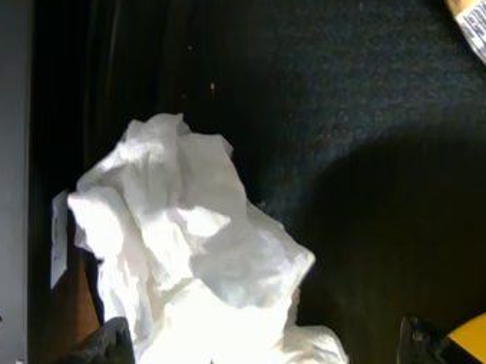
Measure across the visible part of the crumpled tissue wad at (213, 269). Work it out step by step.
Actual size ~ 4.4 cm
Opposite edges: (104, 311), (293, 240)
Size in pixels = sqrt((293 - 104)**2 + (311 - 240)**2) = 202 px
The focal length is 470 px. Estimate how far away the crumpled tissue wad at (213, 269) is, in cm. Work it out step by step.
Depth = focal length * actual size / size in pixels = 470 * 4.4 / 202 = 10.2 cm
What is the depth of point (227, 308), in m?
0.099
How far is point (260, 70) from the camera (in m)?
0.123
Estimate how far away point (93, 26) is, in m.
0.105
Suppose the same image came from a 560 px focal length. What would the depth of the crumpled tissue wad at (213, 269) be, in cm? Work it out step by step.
Depth = focal length * actual size / size in pixels = 560 * 4.4 / 202 = 12.2 cm
